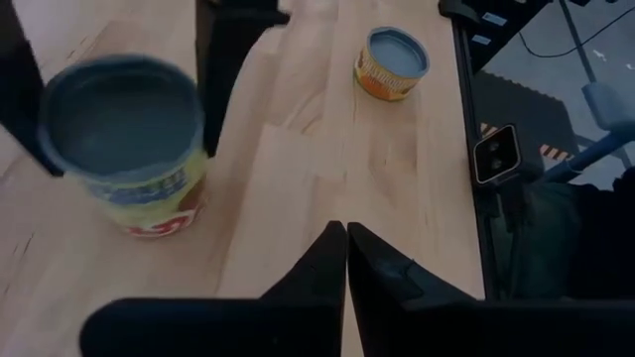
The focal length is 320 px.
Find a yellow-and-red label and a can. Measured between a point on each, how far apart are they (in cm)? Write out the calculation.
Yellow-and-red label: pixel (387, 85), depth ≈ 29.9 cm
Can: pixel (391, 65), depth ≈ 29.6 cm
Offset in the image plane ≈ 1.8 cm
Depth offset = 29.9 - 29.6 = 0.3 cm
Total distance = √(offset in the image plane² + depth offset²) = √(1.8² + 0.3²) = 1.8 cm
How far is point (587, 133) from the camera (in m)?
2.04
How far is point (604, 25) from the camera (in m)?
2.82
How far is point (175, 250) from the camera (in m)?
0.20
